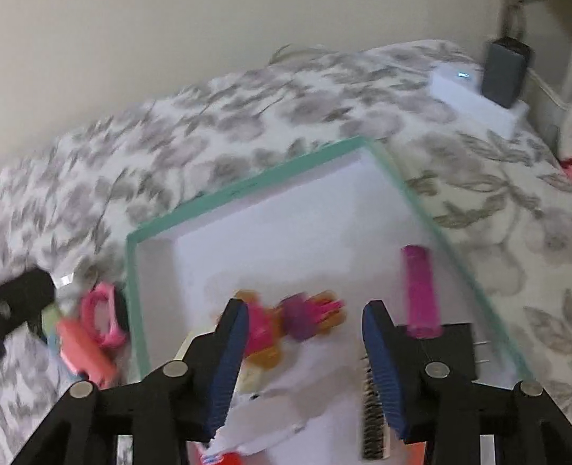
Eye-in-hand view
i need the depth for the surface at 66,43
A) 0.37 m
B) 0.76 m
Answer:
A)
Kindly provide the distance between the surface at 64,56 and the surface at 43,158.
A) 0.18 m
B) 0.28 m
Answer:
A)
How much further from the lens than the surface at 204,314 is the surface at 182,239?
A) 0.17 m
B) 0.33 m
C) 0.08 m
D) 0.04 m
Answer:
D)
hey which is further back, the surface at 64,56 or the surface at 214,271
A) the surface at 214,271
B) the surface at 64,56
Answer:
B)
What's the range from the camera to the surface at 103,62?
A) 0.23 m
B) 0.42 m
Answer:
B)
